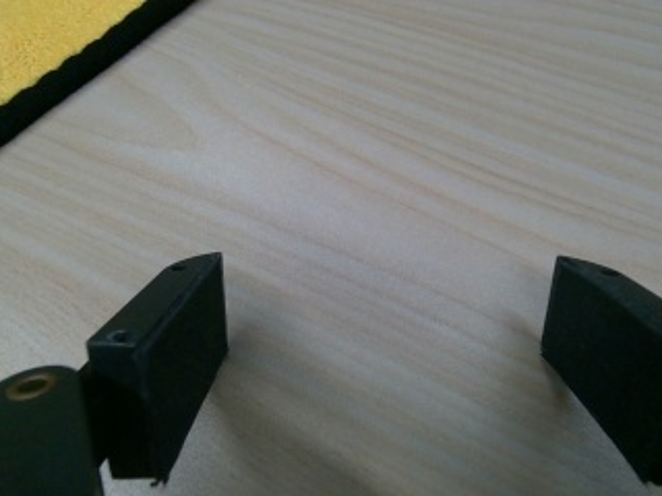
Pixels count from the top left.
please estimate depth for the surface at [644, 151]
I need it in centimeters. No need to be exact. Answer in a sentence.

The depth of the surface at [644, 151] is 13 cm.

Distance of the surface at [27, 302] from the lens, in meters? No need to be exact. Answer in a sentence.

The camera sees the surface at [27, 302] at a depth of 0.11 m.

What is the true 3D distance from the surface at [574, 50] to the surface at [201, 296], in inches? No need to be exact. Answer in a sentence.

Going straight from the surface at [574, 50] to the surface at [201, 296] covers 6 in.

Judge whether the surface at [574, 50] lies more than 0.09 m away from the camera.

yes

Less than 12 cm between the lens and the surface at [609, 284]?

yes

